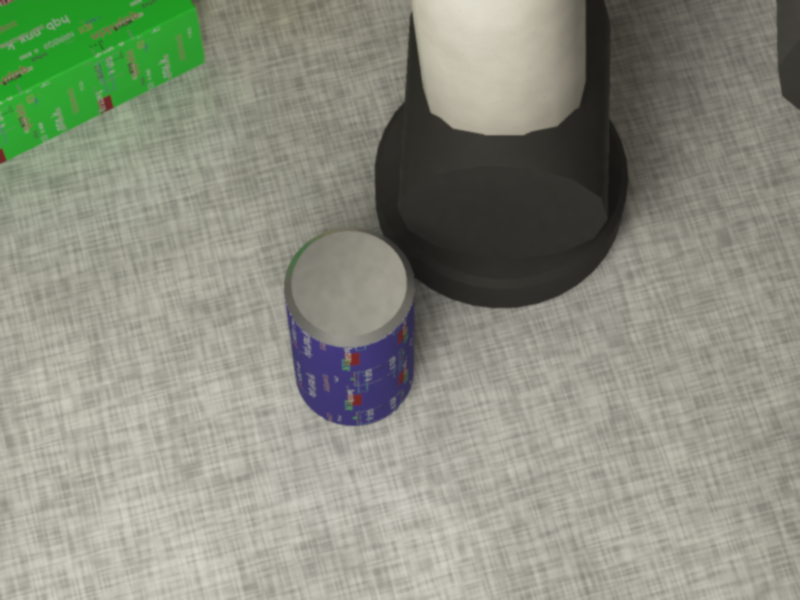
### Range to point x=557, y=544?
The distance from the camera to point x=557, y=544 is 111.8 centimetres.

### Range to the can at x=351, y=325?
The distance from the camera to the can at x=351, y=325 is 103.7 centimetres.

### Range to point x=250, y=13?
The distance from the camera to point x=250, y=13 is 125.3 centimetres.

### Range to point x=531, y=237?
The distance from the camera to point x=531, y=237 is 111.2 centimetres.

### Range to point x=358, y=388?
The distance from the camera to point x=358, y=388 is 109.0 centimetres.

